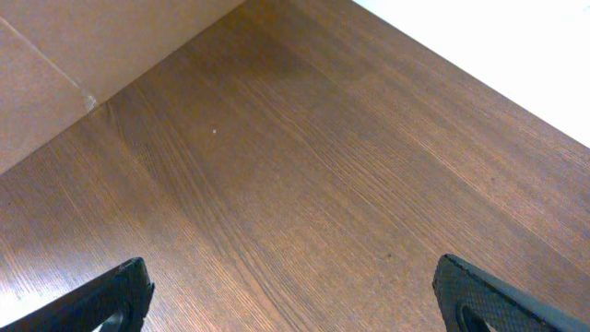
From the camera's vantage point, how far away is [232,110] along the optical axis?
433mm

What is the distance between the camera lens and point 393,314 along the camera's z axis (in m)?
0.320

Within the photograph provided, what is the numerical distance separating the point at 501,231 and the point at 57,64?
1.897 ft

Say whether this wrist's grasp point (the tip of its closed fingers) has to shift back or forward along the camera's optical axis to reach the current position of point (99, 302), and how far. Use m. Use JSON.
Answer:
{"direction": "back", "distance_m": 0.024}

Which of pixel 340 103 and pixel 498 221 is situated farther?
pixel 340 103

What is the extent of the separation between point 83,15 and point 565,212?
2.055 ft

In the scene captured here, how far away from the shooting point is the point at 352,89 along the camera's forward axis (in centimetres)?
43.8

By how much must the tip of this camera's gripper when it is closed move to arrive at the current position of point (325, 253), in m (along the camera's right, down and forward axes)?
(0.035, 0.067, 0.253)

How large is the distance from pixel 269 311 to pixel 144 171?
0.243m

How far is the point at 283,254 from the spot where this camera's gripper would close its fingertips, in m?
0.264

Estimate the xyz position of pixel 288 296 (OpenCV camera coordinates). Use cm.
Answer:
(-0.9, 14.4, 33.2)

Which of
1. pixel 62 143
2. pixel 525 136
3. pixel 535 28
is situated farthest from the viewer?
pixel 62 143

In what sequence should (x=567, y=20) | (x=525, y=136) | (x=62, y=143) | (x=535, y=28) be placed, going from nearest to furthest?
(x=567, y=20), (x=535, y=28), (x=525, y=136), (x=62, y=143)

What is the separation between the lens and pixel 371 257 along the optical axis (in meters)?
0.344

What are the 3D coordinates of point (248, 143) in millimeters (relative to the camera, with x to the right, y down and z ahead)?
(-66, -32, 410)

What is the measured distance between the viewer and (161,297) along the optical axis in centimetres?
33.7

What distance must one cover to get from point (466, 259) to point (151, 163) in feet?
1.347

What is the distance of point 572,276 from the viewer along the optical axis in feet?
1.071

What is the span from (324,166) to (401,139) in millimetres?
111

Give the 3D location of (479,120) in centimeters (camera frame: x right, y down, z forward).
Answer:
(25.2, -6.4, 40.8)

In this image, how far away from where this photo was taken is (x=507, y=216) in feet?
1.167

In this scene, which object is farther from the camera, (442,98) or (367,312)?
(442,98)

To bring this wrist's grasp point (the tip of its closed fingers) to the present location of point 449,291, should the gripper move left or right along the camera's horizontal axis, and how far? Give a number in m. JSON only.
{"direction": "right", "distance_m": 0.046}

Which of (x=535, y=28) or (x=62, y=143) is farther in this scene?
(x=62, y=143)

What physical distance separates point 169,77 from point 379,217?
1.221 ft

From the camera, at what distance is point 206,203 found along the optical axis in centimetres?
37.9

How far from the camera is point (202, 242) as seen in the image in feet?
1.181
